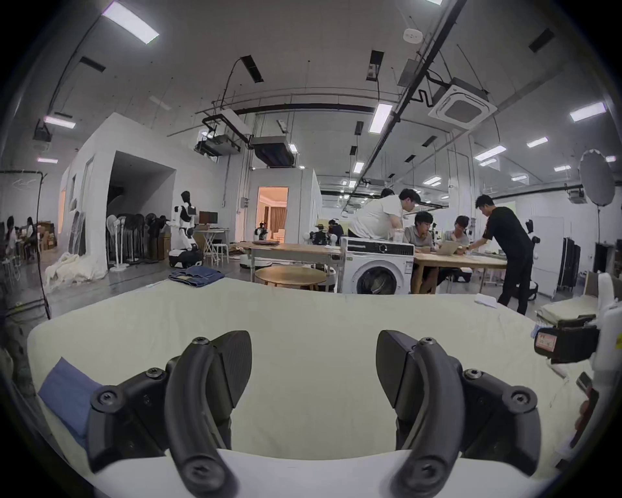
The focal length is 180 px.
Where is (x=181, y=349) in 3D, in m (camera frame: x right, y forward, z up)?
(-0.326, 0.344, -0.253)

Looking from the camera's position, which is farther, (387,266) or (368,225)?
(368,225)

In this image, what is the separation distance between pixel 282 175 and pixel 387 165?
5.25 m

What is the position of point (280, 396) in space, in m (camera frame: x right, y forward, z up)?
(-0.060, 0.280, -0.282)

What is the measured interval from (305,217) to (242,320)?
581.6 centimetres

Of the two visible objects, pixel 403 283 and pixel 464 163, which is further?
pixel 464 163

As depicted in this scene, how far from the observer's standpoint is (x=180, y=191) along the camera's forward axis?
3.93 metres

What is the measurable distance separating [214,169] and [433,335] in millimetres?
6555

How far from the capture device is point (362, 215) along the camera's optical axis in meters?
1.95

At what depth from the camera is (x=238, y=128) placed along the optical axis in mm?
3701

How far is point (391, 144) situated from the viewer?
682.0 cm

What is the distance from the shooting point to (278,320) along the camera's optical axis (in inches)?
23.75

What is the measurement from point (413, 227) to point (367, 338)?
6.855ft

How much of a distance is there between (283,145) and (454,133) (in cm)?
610.7

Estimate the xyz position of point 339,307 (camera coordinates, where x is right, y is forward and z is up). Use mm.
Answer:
(125, 768, -249)

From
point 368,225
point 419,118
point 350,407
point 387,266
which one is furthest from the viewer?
point 419,118

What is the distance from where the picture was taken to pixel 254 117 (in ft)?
16.21

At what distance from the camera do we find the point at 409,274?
137.5 cm

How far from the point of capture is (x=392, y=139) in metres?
6.37

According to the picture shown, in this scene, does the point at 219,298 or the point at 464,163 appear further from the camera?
the point at 464,163

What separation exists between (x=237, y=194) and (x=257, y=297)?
562.0 centimetres

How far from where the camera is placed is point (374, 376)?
0.34 metres

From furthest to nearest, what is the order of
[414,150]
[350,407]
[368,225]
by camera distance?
[414,150], [368,225], [350,407]
